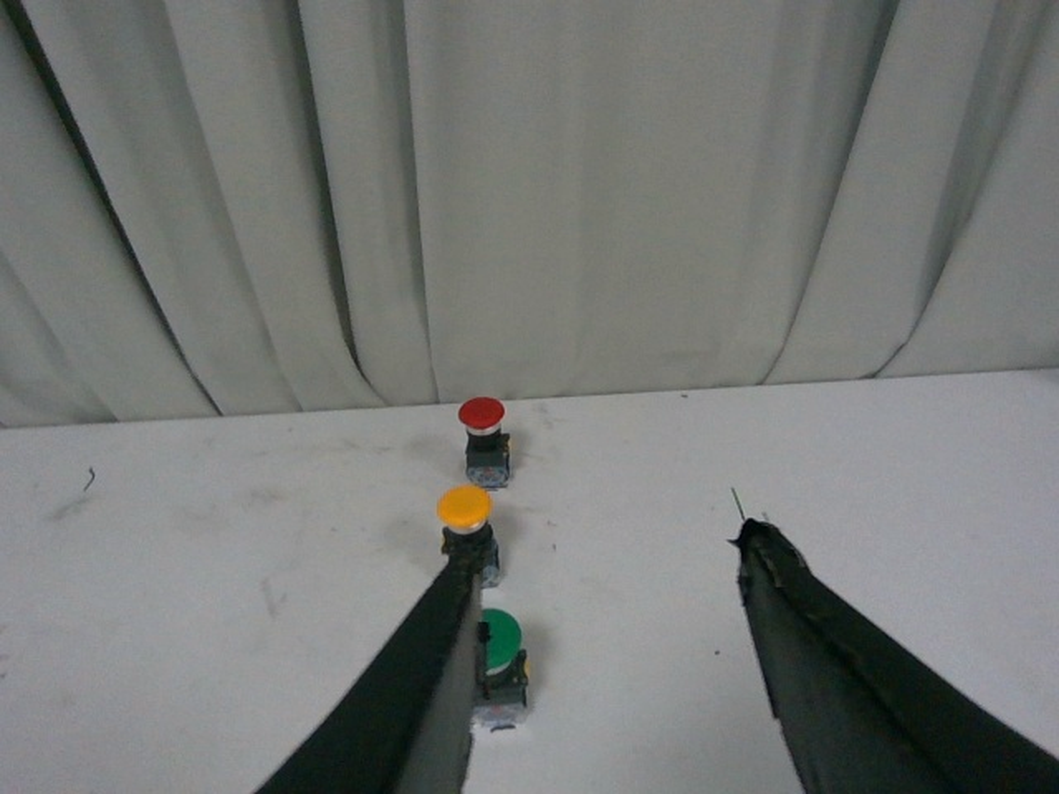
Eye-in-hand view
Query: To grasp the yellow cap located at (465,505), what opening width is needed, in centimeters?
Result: 3.7 cm wide.
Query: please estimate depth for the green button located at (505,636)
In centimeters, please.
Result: Around 37.0 cm.
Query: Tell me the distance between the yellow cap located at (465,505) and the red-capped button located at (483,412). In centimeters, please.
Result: That's roughly 10.8 cm.
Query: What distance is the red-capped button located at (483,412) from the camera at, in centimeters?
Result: It's 54.1 cm away.
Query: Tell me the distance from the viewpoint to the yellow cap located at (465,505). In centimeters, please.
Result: About 45.3 cm from the camera.
